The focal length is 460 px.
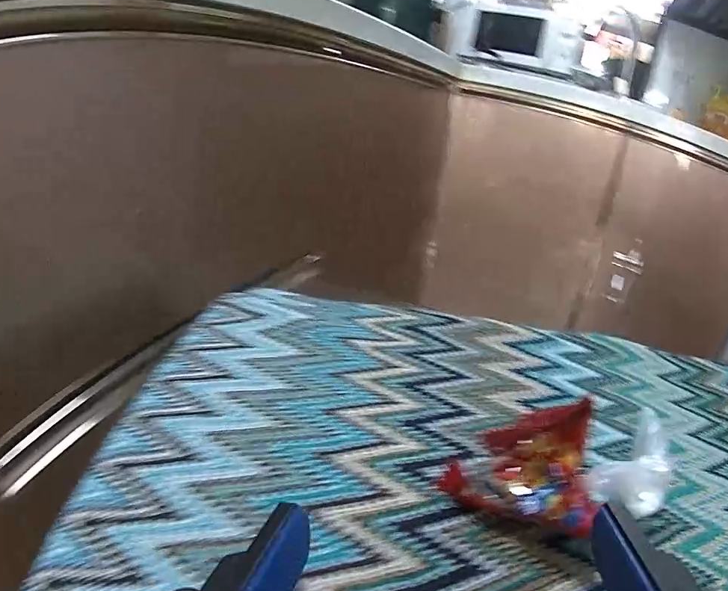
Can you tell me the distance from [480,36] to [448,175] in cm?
74.4

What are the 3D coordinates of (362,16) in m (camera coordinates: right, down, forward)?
(-0.023, -0.422, 0.600)

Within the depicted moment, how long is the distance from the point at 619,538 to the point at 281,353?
1.003ft

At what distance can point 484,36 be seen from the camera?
1.490 metres

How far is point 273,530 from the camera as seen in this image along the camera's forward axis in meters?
0.092

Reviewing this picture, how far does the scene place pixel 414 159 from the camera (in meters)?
1.017

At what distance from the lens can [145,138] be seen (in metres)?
0.372

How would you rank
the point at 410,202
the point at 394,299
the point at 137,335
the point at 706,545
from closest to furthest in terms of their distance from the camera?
the point at 706,545 → the point at 137,335 → the point at 410,202 → the point at 394,299

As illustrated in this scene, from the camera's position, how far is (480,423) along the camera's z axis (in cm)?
29.9

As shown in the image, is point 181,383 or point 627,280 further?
point 627,280

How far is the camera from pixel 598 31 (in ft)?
4.296

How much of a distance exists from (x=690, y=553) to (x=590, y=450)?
104 millimetres

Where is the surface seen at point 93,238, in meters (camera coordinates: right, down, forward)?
(-0.238, -0.060, 0.352)

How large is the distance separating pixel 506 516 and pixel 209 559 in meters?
0.161

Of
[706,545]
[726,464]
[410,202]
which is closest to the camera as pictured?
[706,545]

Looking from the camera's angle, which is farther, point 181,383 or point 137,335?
point 137,335

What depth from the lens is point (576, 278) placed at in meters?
1.134

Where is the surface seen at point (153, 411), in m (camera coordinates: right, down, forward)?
(-0.146, 0.070, 0.282)

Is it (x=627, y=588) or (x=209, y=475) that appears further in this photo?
(x=209, y=475)

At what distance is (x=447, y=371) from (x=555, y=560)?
18.1 centimetres

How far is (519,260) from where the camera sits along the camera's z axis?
1192 mm

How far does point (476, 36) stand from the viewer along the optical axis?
4.931ft

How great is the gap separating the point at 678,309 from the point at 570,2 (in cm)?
125.4
